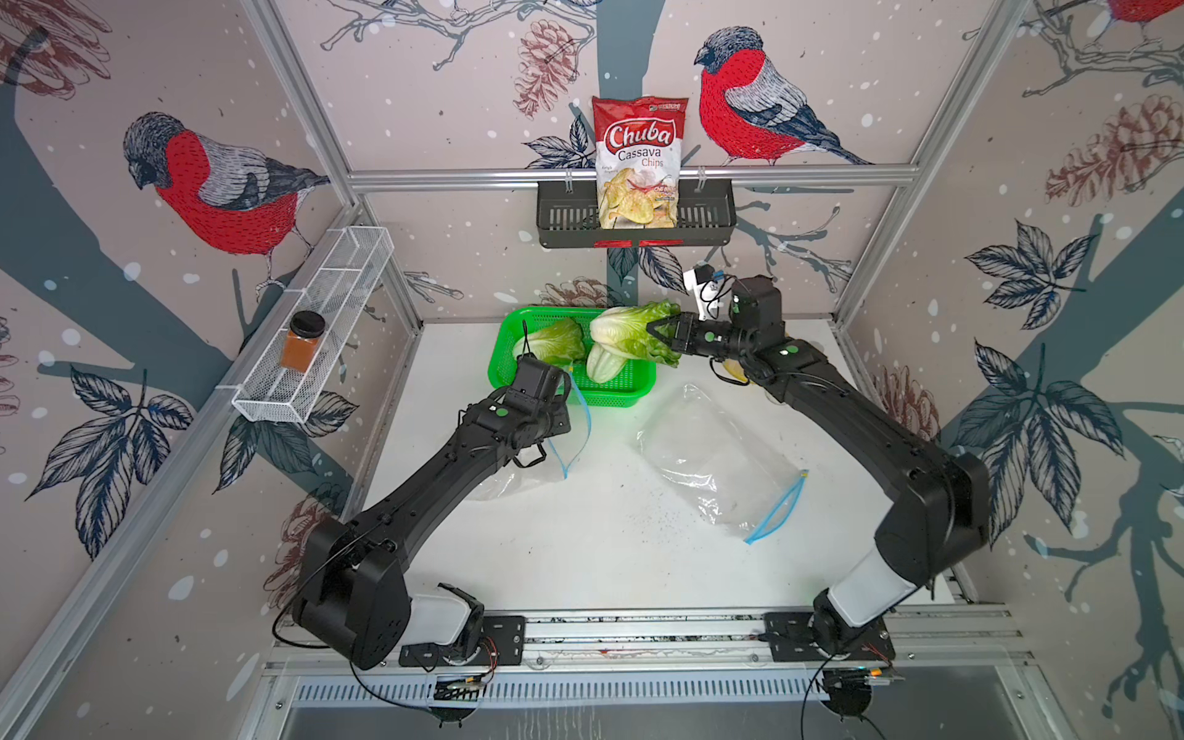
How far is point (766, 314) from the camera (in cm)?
61.6
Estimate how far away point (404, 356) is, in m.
1.226
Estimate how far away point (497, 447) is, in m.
0.552
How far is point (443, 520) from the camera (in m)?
0.499
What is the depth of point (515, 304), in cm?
125.0
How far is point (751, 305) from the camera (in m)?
0.605
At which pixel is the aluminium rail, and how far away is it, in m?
(552, 641), 0.761 m
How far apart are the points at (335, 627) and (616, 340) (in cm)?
55.7
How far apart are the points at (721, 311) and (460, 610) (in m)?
0.585
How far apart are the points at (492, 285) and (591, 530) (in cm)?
68.3
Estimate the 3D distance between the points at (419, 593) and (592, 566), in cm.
36.4
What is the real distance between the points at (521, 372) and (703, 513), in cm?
47.0
